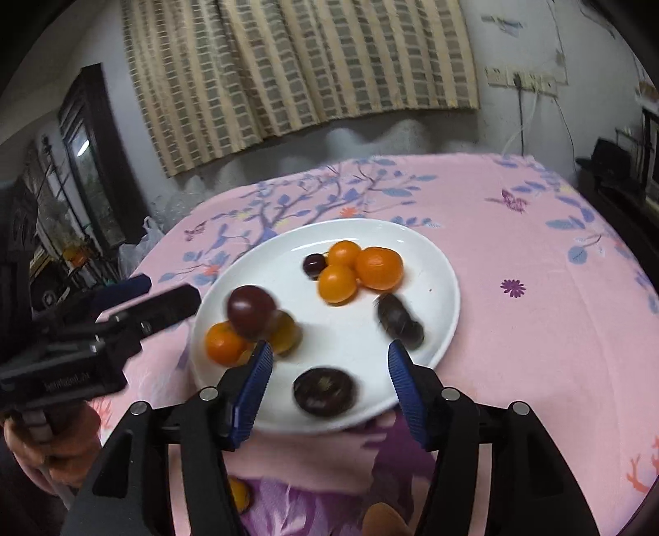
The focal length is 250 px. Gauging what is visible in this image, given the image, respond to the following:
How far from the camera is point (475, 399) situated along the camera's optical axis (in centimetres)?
14.3

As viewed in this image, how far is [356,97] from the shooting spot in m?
0.698

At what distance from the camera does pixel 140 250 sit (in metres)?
1.000

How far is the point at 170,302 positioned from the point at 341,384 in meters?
0.112

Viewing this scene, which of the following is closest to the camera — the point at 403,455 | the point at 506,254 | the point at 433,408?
the point at 433,408

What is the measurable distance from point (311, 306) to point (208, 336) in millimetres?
106

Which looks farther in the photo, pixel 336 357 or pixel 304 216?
pixel 304 216

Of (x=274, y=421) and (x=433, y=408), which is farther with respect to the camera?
(x=274, y=421)

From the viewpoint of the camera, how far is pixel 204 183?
112.5 centimetres

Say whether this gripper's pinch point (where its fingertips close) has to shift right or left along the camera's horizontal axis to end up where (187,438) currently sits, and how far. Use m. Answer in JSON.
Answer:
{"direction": "left", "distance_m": 0.042}

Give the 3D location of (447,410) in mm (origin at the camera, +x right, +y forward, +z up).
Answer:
(37, 68, -42)

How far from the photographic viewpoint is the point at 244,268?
302 mm

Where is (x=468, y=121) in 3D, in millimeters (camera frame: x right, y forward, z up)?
(525, 722, 605)

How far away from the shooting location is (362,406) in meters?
0.151

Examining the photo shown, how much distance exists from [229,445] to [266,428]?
0.086 metres

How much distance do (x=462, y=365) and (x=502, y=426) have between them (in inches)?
4.54

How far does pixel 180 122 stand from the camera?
32.31 inches

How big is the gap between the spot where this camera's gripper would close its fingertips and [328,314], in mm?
112

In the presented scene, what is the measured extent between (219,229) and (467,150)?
93.0 centimetres

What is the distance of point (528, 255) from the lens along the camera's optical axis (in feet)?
0.722

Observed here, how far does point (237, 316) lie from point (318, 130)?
3.006 feet

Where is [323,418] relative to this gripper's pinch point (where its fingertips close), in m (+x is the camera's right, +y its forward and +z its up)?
(-0.006, 0.016, -0.051)

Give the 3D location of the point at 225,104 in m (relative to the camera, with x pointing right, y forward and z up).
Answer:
(-0.393, 0.717, 0.658)

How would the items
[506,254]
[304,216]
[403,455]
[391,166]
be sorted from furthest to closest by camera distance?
1. [391,166]
2. [304,216]
3. [506,254]
4. [403,455]

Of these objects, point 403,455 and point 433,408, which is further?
point 403,455

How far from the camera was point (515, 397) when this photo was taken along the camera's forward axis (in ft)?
0.431

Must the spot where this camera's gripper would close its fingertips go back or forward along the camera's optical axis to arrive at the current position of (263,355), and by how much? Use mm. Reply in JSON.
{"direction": "back", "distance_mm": 23}
